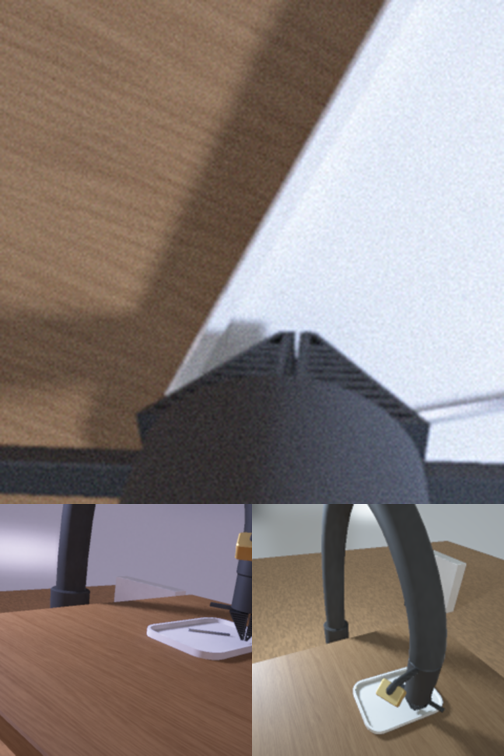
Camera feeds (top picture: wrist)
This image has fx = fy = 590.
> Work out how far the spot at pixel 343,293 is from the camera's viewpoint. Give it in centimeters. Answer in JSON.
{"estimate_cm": 16.6}
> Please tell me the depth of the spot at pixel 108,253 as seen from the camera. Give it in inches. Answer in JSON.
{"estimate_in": 6.8}
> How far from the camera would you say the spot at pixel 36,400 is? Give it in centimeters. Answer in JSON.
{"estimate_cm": 20.1}
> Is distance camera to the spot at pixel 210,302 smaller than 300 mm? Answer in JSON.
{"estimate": true}
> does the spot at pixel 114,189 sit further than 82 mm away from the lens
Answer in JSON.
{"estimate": true}
